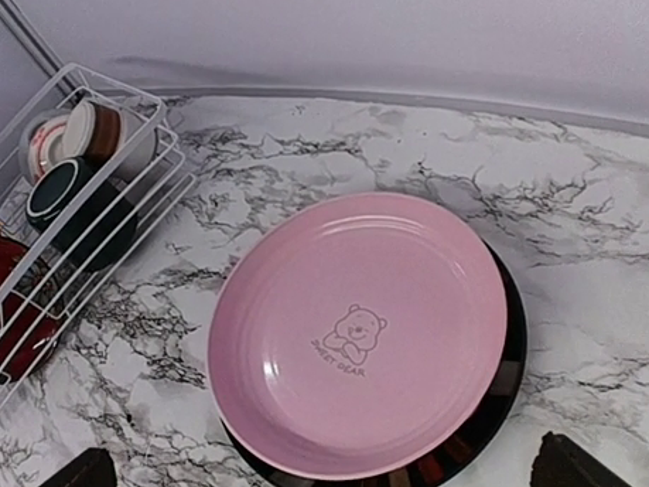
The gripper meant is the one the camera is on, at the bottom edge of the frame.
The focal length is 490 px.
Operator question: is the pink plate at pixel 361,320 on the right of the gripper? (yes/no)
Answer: yes
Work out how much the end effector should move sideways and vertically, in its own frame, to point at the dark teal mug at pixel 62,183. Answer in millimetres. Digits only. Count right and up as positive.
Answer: -238, -55
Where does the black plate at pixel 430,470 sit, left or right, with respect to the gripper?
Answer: right
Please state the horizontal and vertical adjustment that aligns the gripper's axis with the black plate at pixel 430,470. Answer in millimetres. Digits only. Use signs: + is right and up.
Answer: 65, -152
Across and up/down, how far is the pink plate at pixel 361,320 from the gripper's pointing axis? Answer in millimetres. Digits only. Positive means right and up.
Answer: 28, -108
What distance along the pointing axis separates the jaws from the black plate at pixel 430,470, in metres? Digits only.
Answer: 0.107
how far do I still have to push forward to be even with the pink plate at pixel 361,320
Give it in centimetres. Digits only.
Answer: 20.0
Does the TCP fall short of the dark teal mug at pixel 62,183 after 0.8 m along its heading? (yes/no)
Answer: no
